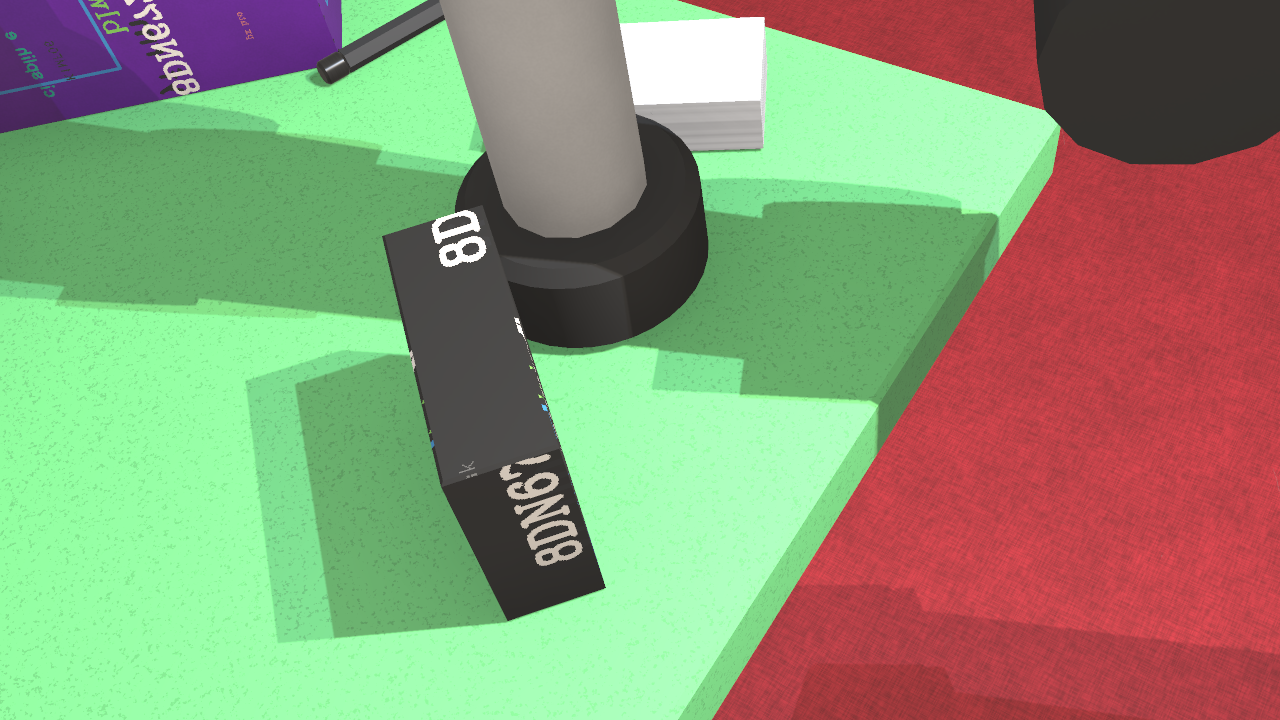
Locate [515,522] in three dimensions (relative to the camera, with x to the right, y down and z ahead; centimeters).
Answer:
(-2.9, 3.7, 28.4)

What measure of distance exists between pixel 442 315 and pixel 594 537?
7.7cm

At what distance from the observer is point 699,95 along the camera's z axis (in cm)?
39.5

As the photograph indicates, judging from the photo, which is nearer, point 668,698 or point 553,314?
point 668,698

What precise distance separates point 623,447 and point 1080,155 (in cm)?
111.8

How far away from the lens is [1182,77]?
242 millimetres

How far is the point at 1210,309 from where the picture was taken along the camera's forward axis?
1185mm

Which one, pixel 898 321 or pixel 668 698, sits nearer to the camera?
pixel 668 698

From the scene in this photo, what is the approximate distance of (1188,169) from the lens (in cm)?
129.5

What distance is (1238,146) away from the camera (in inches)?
9.98

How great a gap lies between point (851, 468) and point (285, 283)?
191mm

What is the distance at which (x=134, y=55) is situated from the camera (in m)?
0.451

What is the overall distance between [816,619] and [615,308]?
2.459 ft

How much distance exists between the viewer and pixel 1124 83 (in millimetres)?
245

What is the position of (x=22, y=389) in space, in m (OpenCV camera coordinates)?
(-0.194, 0.009, 0.389)

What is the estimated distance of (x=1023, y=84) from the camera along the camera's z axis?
140.4 cm

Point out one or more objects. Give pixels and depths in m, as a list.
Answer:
- box (489, 415): 0.274 m

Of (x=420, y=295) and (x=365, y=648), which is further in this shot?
(x=365, y=648)
